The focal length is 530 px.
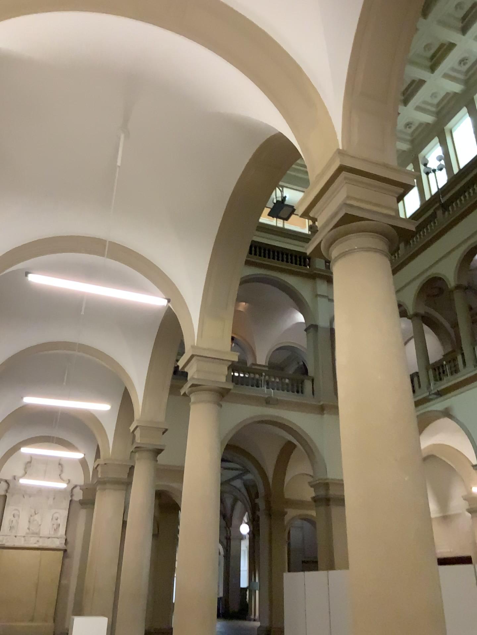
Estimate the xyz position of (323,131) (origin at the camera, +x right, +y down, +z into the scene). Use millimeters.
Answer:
(720, -1593, 4594)

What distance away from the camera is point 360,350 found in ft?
12.3

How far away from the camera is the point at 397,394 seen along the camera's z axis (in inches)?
143

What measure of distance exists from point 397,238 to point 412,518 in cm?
222

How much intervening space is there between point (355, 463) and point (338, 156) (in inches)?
99.0

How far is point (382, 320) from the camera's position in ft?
12.7

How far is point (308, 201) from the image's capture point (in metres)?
4.56

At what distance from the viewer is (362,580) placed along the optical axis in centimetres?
312

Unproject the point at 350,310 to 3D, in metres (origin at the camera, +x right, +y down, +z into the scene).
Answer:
(0.82, -0.04, 3.96)

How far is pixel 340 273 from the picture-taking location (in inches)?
165

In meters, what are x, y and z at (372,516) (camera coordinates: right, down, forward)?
(0.82, 1.23, 3.26)

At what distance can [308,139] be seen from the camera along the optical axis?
4.59 meters

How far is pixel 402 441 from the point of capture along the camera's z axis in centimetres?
346

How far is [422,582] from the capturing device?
304 cm
